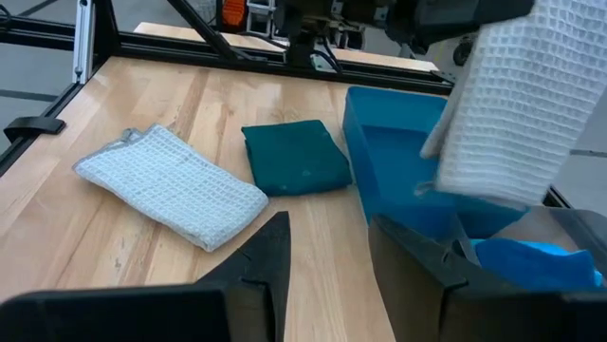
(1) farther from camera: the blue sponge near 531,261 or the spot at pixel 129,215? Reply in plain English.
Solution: Depth comparison of the blue sponge near 531,261 and the spot at pixel 129,215: the farther is the spot at pixel 129,215.
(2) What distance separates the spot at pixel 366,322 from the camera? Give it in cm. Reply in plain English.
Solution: The spot at pixel 366,322 has a depth from the camera of 29.5 cm.
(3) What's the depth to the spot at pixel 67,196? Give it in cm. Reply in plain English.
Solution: The spot at pixel 67,196 lies at roughly 33.8 cm from the camera.
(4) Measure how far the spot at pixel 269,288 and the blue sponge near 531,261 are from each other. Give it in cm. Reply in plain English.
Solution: A straight line from the spot at pixel 269,288 to the blue sponge near 531,261 would be 32.0 cm long.
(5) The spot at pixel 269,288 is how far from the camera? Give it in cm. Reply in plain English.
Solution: The camera sees the spot at pixel 269,288 at a depth of 6.4 cm.
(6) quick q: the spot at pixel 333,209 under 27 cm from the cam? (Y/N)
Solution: N
